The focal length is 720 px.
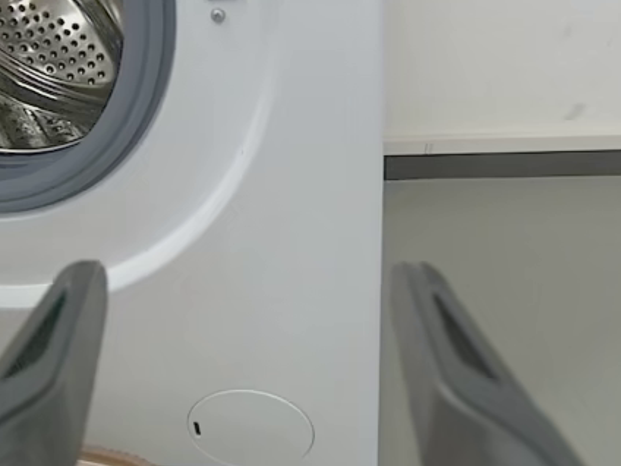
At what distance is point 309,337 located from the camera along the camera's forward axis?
57.3cm

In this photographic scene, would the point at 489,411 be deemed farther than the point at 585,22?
No

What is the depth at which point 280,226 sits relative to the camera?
1.679 ft

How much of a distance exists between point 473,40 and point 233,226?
651 millimetres

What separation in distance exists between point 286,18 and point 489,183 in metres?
0.781

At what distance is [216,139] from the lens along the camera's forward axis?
0.494 meters

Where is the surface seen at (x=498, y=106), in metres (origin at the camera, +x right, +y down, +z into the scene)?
(0.270, -0.184, 1.095)

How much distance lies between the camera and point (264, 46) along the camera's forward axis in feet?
1.488

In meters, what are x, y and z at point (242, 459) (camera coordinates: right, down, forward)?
(-0.065, 0.211, 0.668)

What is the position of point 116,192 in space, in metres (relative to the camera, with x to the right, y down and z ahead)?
(-0.144, -0.030, 0.525)

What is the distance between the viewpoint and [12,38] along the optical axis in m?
0.824

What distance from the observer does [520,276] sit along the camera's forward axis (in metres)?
0.962

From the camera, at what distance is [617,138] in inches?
43.68

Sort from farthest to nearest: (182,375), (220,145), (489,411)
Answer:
(182,375) → (220,145) → (489,411)

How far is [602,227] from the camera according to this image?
1042 millimetres

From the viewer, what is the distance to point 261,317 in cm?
56.2

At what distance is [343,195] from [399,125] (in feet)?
2.124

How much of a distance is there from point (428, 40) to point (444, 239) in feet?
0.919

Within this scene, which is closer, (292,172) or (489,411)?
(489,411)

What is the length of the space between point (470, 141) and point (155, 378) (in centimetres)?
68.3

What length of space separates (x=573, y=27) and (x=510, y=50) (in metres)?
0.085

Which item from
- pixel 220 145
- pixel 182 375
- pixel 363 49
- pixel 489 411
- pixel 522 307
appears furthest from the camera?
pixel 522 307

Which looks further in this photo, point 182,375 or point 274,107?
point 182,375
